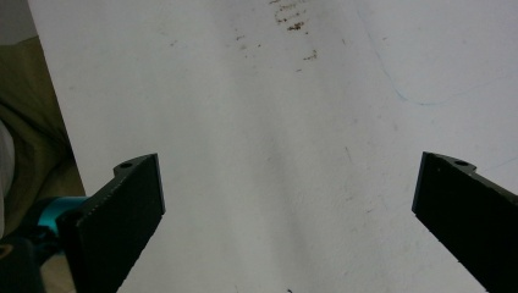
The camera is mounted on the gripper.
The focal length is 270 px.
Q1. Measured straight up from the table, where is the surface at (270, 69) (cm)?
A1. about 0.0 centimeters

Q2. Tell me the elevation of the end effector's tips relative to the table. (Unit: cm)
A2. about 12.7 centimeters

